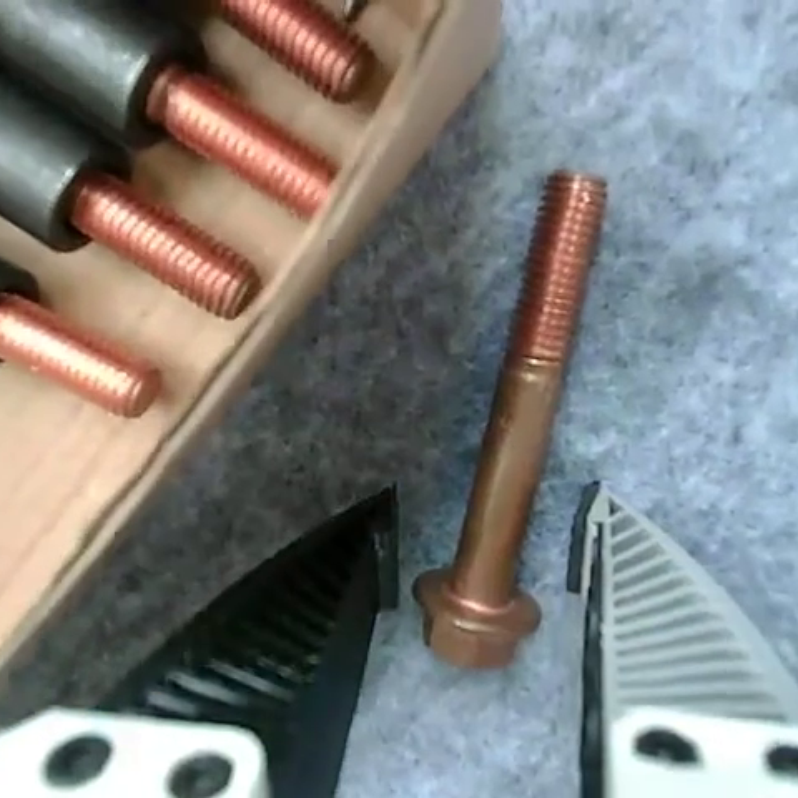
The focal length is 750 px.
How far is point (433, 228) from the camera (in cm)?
10.3
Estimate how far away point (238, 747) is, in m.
0.072
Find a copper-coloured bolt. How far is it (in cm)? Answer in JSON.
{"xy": [140, 231], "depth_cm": 10.1}
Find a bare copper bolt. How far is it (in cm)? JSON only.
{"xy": [476, 610], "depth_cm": 11.1}
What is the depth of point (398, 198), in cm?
10.2
